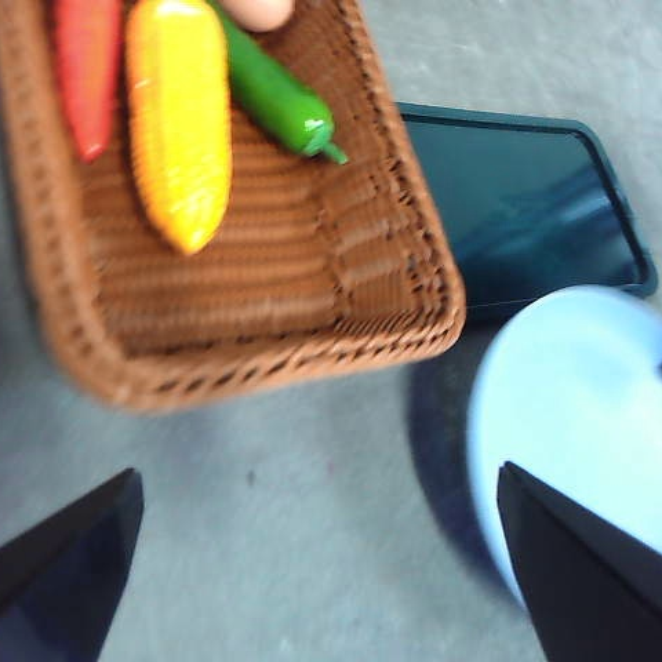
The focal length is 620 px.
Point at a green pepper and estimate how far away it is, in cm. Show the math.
Location: (273, 94)
Edge pixels: (251, 115), (289, 73)
Size in pixels = √((289 - 251)² + (115 - 73)²) = 57 px
Actual size ≈ 3.1 cm
Distance = focal length · actual size / size in pixels = 620 · 3.1 / 57 = 33.7 cm
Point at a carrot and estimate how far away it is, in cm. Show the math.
Location: (88, 71)
Edge pixels: (58, 81), (116, 81)
Size in pixels = 116 - 58 = 58 px
Actual size ≈ 2.6 cm
Distance = focal length · actual size / size in pixels = 620 · 2.6 / 58 = 27.8 cm
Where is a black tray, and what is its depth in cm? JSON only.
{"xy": [519, 207], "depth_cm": 47.1}
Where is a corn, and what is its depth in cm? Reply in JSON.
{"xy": [181, 116], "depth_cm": 28.9}
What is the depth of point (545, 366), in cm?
41.6
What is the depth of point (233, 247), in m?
0.331
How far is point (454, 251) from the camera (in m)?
0.419
